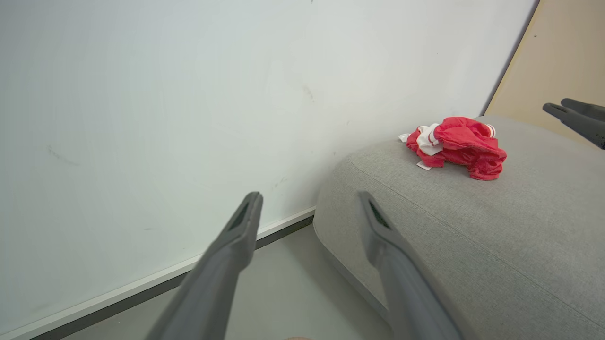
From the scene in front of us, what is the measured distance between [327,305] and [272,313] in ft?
0.435

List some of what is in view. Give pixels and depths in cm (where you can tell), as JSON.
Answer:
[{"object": "garment", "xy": [459, 147], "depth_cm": 40.3}, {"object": "tan panel", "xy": [562, 56]}]

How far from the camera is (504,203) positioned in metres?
0.378

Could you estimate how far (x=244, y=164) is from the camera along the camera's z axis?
50.3 centimetres

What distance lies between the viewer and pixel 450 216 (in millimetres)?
371

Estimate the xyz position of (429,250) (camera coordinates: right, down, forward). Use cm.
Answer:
(20.6, 11.2, 36.9)

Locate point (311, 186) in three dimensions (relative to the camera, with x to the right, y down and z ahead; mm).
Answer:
(26, 17, 694)

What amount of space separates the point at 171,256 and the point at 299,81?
47.4 cm

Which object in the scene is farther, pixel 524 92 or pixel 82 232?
pixel 524 92

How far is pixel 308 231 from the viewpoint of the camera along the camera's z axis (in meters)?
0.761

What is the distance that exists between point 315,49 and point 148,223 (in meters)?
0.477

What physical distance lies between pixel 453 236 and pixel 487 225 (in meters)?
0.053

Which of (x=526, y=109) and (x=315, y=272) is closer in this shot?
(x=315, y=272)

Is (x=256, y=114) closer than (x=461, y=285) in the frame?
No

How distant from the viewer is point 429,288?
6.1cm

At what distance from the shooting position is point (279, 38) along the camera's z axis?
16.26 inches

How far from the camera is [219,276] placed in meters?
0.067

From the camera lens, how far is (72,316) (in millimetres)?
411
